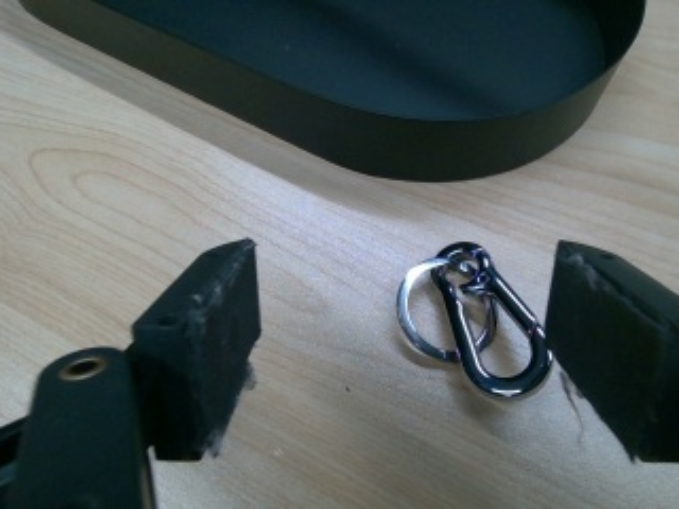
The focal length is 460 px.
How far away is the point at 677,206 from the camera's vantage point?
0.148 metres

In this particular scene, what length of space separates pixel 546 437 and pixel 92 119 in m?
0.190

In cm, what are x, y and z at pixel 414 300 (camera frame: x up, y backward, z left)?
(-1.4, -13.8, -2.3)

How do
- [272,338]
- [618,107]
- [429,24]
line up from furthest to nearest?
[429,24] > [618,107] > [272,338]

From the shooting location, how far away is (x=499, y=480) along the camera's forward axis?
113 millimetres

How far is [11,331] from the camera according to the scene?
14.1cm

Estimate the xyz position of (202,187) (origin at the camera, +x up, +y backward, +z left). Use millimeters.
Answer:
(23, -162, 47)

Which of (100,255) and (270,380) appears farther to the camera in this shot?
(100,255)

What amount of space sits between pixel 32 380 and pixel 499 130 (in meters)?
0.152

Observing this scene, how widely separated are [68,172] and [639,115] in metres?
0.211

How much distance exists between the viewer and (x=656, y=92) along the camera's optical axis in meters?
0.173

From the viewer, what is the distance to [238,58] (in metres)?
0.190

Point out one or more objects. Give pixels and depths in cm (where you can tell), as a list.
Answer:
- keyring clip (474,327)
- counter (77,179): 16.7 cm

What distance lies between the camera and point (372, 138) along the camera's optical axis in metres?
0.144

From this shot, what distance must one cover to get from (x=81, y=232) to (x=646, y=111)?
0.208 meters

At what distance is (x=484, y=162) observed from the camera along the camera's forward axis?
149 mm

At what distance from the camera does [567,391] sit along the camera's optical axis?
0.122 meters

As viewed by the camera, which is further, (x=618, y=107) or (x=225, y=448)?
(x=618, y=107)
